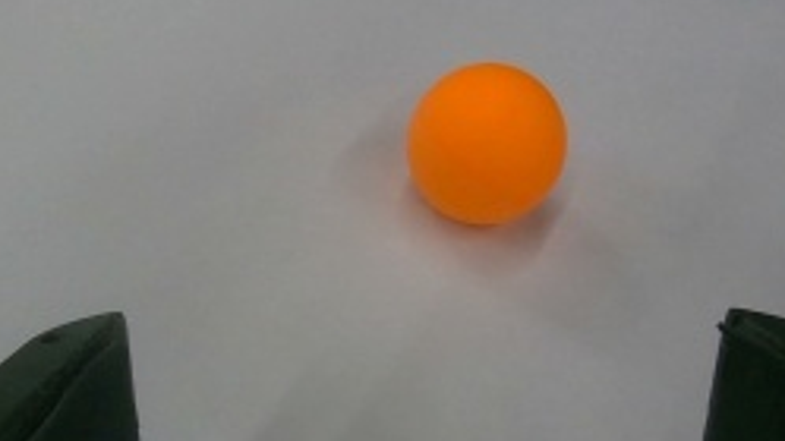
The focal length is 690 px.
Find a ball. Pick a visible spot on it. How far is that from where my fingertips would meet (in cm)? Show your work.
Where the fingertips would meet: pixel (412, 348), depth ≈ 11.4 cm
Ball: pixel (487, 143), depth ≈ 16.0 cm
Forward = object depth − fingertip depth = 16.0 − 11.4 = 4.6 cm
Right of the fingertips ≈ 2.1 cm
Down from the fingertips ≈ -4.5 cm
Distance = √(forward² + right² + down²) = √(4.6² + 2.1² + (-4.5)²) = 6.8 cm
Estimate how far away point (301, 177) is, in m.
0.187
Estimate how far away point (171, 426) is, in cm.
14.2
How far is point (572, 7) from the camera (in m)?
0.251
